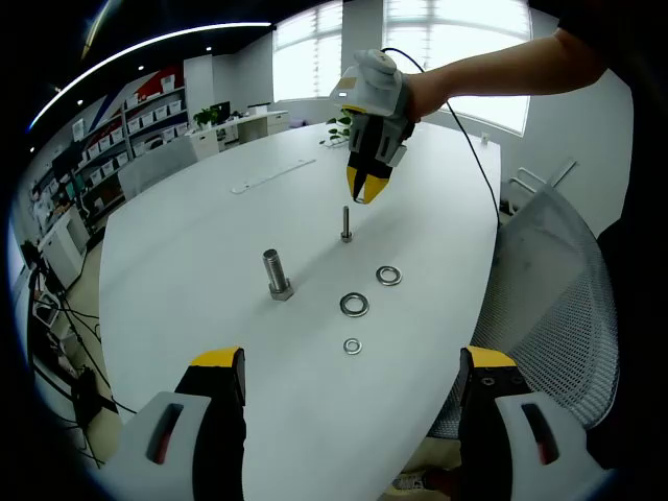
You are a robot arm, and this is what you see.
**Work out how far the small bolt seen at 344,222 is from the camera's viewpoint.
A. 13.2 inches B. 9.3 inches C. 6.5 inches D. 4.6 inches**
A

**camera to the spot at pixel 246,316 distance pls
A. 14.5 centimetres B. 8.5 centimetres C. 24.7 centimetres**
C

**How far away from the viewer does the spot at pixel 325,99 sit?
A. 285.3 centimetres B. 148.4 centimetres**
A

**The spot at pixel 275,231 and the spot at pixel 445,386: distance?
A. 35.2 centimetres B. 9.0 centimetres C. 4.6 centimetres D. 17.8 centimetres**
A

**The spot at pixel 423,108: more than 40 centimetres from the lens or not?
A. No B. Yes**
A

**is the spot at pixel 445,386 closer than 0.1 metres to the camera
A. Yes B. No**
B

